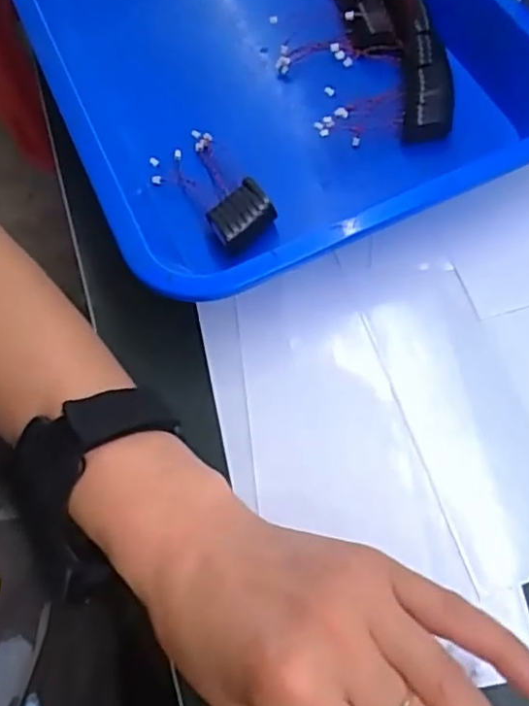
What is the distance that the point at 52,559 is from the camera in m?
0.32

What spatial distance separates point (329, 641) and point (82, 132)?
282mm

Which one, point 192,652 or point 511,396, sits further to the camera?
point 511,396

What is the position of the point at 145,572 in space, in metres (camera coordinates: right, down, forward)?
(-0.045, 0.083, 0.252)

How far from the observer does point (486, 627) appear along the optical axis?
224 mm

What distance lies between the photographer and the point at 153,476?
0.875 feet

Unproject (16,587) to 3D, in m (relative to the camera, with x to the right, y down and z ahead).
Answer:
(-0.109, 0.103, 0.298)

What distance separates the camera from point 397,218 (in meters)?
0.35

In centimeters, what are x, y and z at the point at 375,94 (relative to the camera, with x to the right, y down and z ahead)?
(6.7, -15.6, 37.5)

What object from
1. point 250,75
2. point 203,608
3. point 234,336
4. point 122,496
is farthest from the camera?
point 250,75

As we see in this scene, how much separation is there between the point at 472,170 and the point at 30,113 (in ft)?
3.62

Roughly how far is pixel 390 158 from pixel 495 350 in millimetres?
136

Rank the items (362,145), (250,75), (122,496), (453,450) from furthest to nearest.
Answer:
(250,75)
(362,145)
(453,450)
(122,496)

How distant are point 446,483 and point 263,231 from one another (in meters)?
0.17

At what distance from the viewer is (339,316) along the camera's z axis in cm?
34.0

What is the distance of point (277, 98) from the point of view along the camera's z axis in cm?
40.7

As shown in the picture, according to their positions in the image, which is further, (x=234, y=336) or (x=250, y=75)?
(x=250, y=75)

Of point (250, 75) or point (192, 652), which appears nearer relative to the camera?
point (192, 652)

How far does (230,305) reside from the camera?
337 millimetres

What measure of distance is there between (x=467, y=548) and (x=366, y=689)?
0.345ft

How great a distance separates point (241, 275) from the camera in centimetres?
30.6

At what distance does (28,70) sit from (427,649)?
3.839 ft

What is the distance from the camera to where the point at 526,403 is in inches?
12.12
